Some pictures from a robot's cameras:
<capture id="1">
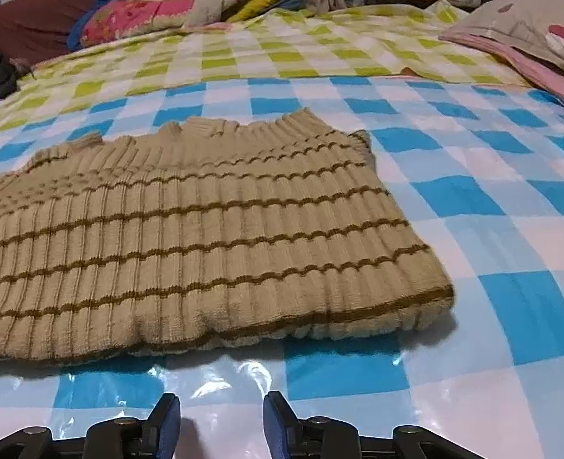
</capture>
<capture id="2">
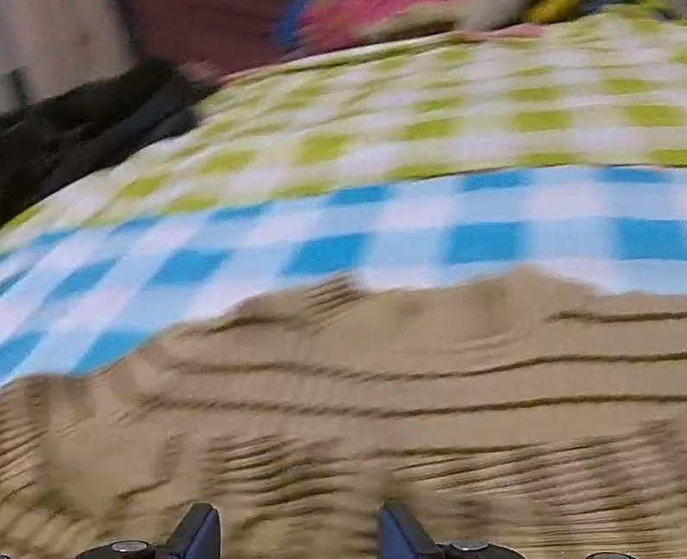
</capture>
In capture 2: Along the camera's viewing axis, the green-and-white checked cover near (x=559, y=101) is 64.2 centimetres out.
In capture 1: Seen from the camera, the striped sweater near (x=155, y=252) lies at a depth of 20.3 centimetres.
